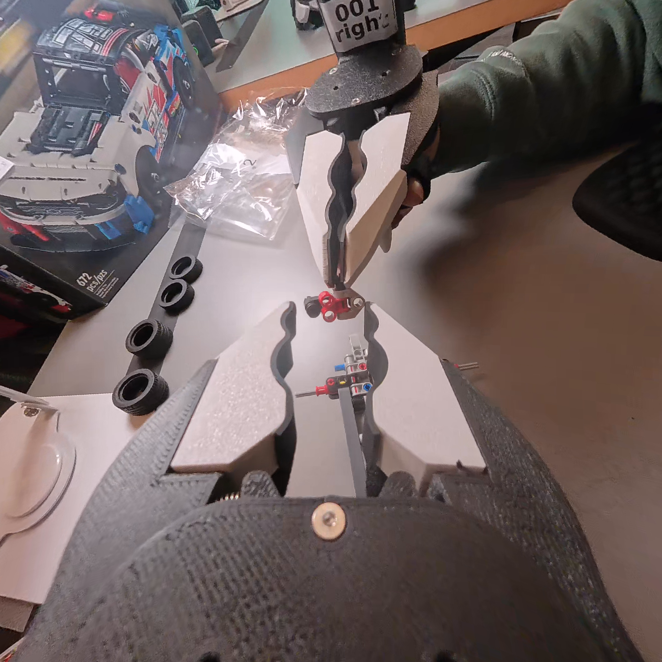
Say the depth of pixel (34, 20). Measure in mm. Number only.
276
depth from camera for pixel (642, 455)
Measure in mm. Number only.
171
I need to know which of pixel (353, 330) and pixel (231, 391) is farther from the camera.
pixel (353, 330)
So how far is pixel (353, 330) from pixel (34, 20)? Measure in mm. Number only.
441
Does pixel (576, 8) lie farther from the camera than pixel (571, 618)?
yes
